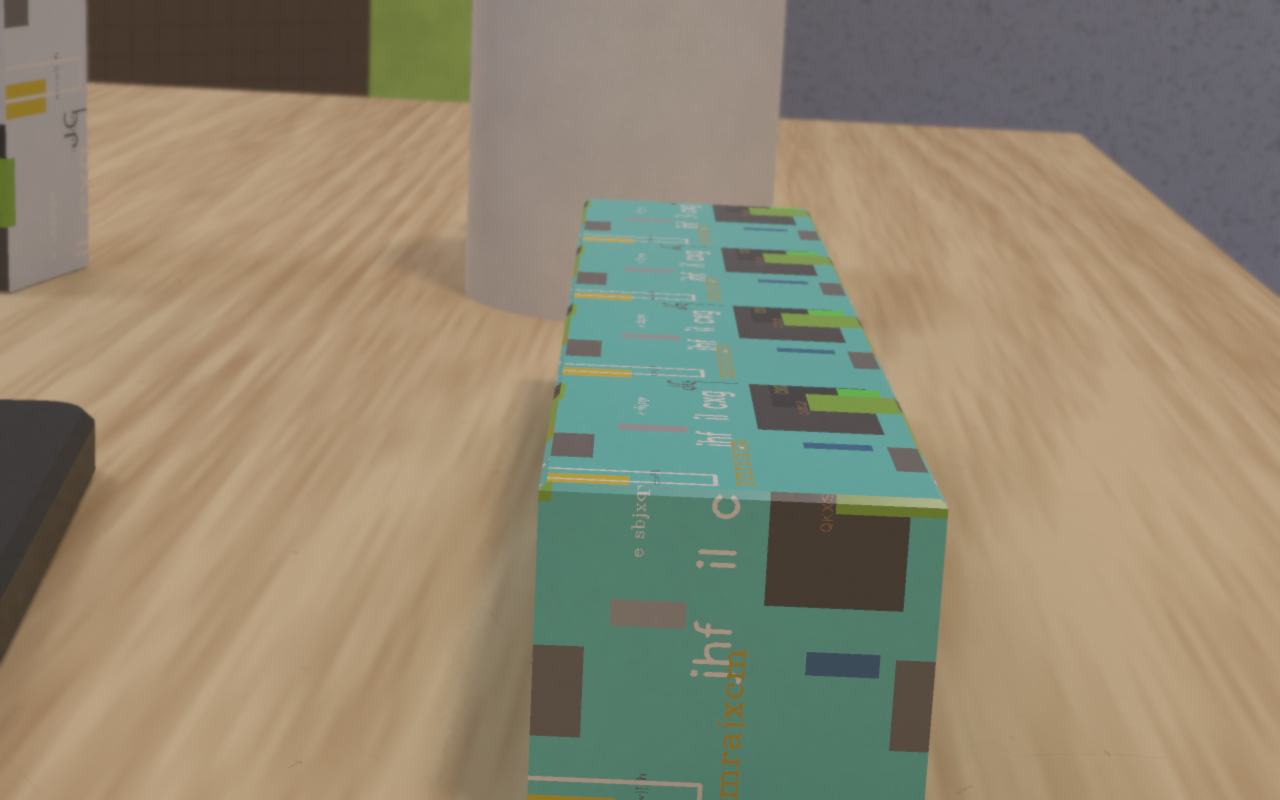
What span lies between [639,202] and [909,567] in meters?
0.203

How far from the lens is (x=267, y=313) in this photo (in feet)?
1.692

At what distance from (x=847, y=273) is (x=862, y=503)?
365mm

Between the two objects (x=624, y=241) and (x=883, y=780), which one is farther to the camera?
(x=624, y=241)

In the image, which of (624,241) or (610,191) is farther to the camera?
(610,191)

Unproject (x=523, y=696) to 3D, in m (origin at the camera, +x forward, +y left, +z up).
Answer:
(0.290, 0.015, -0.038)

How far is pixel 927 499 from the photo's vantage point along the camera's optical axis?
240mm

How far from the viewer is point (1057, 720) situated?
11.45 inches

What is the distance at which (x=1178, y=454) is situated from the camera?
42.8 centimetres

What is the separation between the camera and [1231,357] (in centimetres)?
51.8

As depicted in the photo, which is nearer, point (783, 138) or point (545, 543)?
point (545, 543)

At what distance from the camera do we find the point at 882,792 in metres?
0.247

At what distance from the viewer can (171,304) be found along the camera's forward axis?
0.520m

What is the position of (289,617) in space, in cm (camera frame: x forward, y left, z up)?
(31.6, 4.9, -3.1)

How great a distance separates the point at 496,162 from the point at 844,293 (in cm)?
19.0

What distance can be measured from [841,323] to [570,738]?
0.339ft

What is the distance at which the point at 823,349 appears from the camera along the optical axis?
311 millimetres

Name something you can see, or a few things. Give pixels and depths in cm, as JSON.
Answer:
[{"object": "mug", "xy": [608, 125], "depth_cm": 51.0}]
